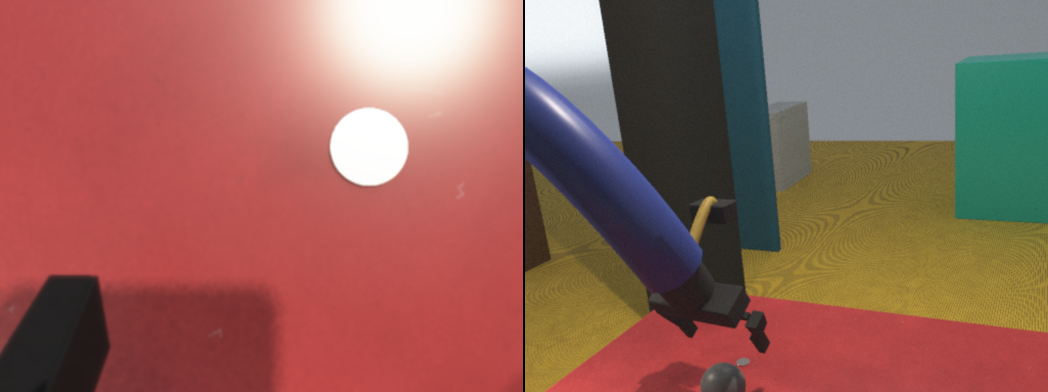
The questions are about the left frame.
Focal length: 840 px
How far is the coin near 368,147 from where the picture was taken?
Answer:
Roughly 19.5 centimetres.
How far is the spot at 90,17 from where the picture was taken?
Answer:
Roughly 19.8 centimetres.
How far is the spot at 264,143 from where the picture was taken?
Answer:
Roughly 19.8 centimetres.
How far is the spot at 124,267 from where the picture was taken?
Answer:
Roughly 20.1 centimetres.
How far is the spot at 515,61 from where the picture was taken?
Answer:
Roughly 19.5 centimetres.
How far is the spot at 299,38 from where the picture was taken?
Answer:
Roughly 19.7 centimetres.
